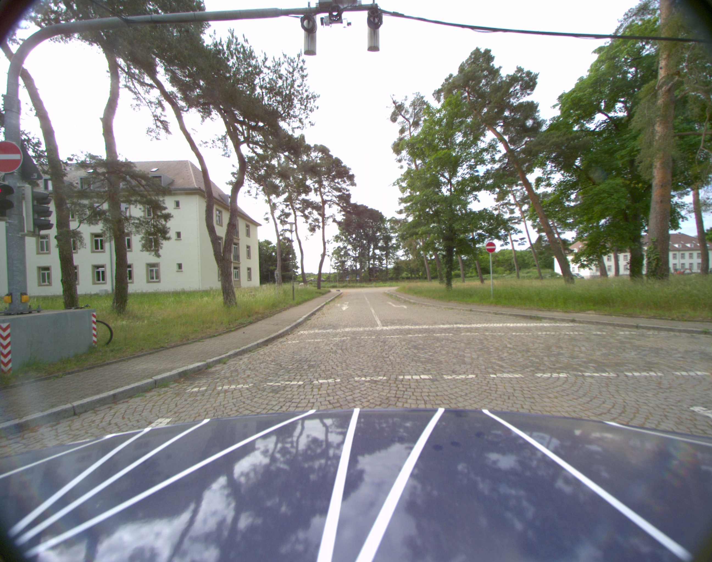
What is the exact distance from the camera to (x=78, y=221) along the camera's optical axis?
7.08 metres

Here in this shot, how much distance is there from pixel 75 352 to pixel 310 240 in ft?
110

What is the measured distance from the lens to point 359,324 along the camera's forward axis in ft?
32.3

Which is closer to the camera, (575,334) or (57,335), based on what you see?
(57,335)

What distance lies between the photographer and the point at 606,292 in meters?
9.96

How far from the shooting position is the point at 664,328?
744cm

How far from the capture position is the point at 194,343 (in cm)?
680

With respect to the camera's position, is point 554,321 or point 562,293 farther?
point 562,293

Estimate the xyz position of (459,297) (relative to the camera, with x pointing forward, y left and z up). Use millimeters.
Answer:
(15652, -6369, -827)

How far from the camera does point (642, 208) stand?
15.1 meters

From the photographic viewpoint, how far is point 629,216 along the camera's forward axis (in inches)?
747

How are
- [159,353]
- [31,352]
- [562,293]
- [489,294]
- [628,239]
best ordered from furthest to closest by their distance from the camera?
[628,239] > [489,294] > [562,293] > [159,353] > [31,352]

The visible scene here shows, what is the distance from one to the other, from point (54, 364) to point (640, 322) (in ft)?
50.5

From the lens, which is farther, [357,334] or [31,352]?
[357,334]

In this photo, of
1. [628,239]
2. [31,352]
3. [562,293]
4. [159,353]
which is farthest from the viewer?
[628,239]

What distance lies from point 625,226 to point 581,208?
8.71 feet

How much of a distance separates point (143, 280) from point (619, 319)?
37.7 metres

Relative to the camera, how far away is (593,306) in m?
9.58

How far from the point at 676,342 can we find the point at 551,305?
4281mm

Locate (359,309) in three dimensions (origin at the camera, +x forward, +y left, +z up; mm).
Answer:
(14372, -108, -1507)

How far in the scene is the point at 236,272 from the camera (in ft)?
118

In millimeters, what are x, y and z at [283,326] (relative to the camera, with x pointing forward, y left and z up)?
(9463, 2786, -1618)

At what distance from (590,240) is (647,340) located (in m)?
13.3
